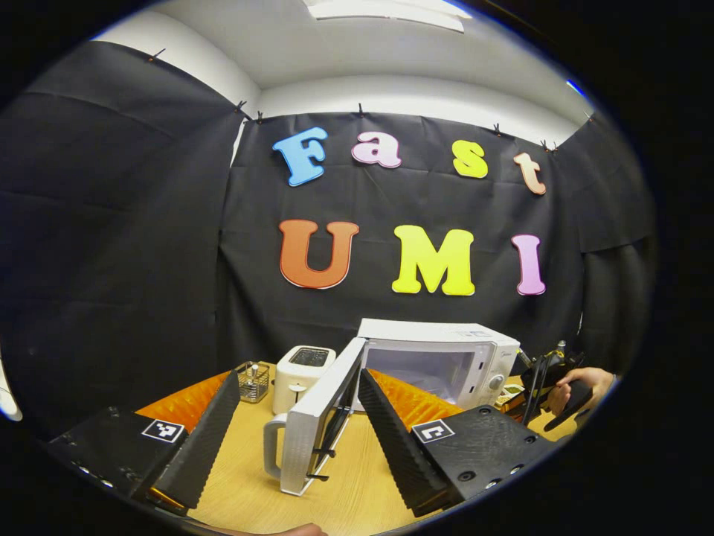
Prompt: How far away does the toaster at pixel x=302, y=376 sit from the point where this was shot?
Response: 43.0 centimeters from the camera.

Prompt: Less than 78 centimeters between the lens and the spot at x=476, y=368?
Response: yes

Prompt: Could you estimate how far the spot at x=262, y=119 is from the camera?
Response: About 100.4 centimeters.

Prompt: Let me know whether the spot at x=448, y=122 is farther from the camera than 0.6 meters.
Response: yes

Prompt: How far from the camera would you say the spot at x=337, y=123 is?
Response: It's about 99.3 centimeters away.

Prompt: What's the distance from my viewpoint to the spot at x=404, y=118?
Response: 97.7 centimeters from the camera.

